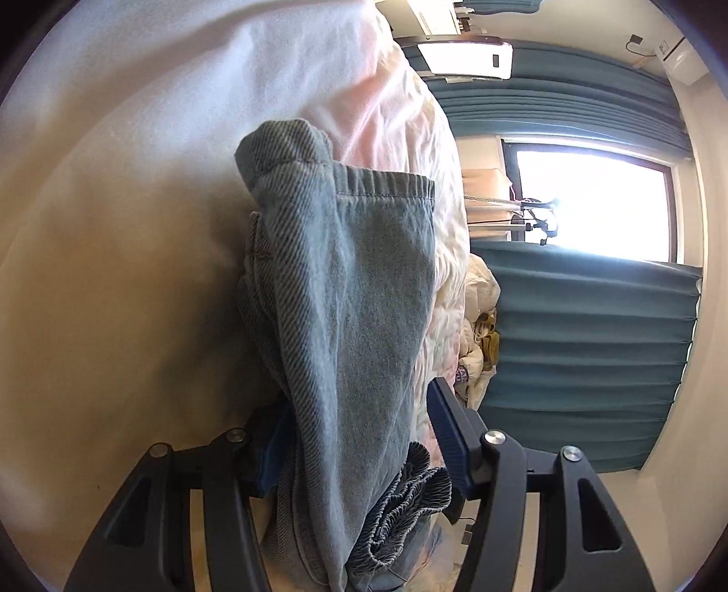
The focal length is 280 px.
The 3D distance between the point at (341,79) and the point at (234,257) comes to 12.3 centimetres.
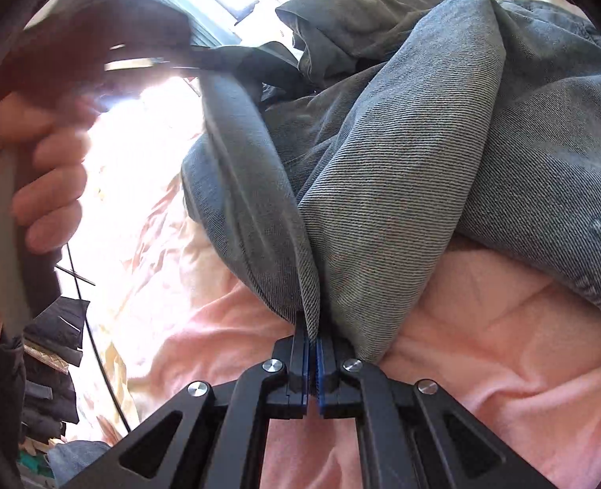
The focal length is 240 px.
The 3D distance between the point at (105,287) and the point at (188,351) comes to 44.1 centimetres.
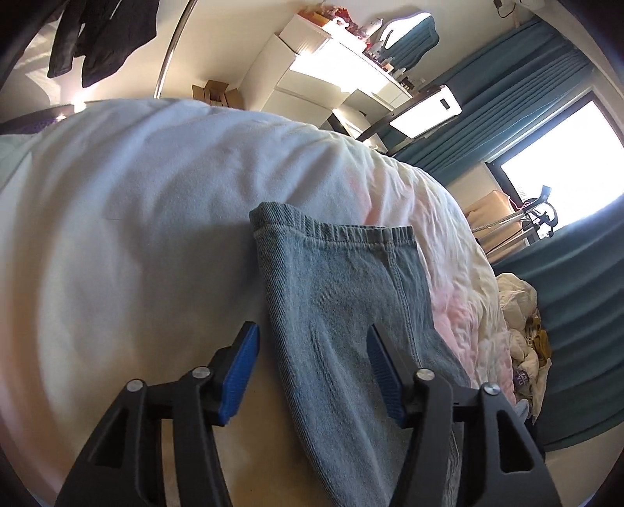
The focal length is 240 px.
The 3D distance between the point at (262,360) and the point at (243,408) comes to 3.1 centimetres.
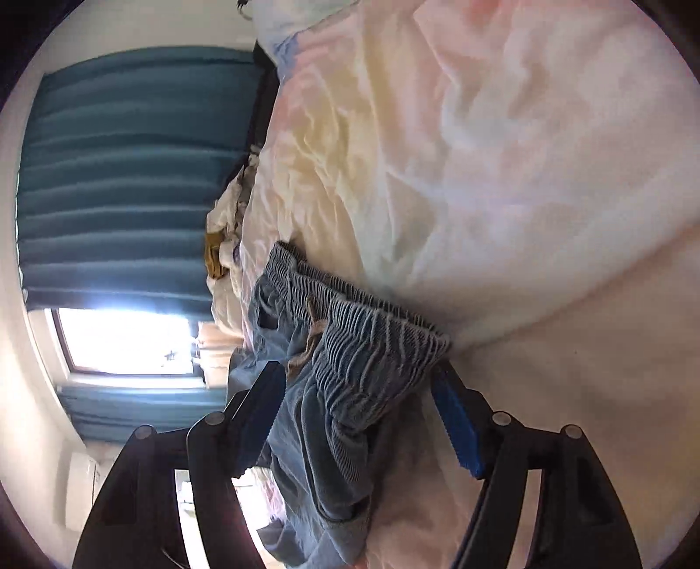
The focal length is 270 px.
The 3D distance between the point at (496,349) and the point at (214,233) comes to 131.2 centimetres.
